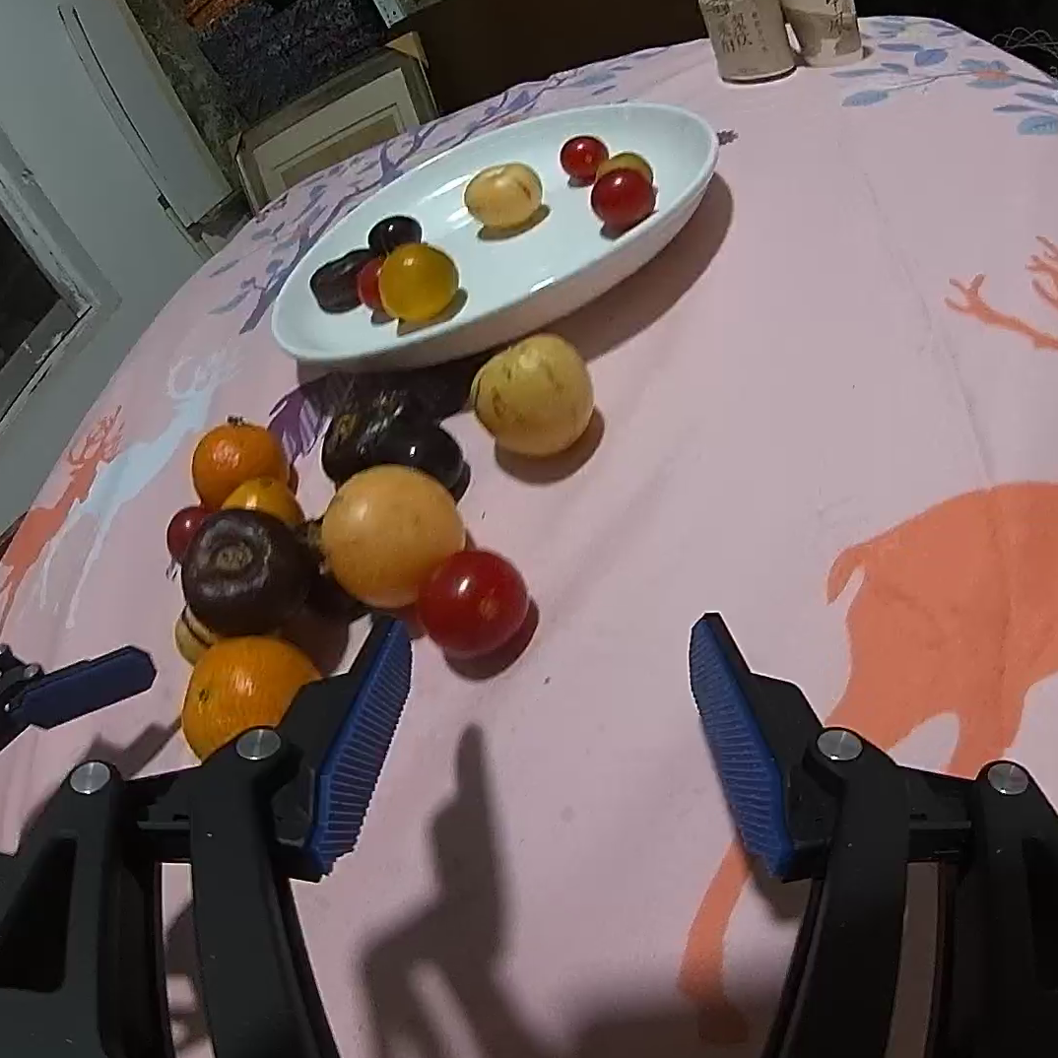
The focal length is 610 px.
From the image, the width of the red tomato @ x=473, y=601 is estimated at 0.03 meters.
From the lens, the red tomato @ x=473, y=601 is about 0.15 meters away.
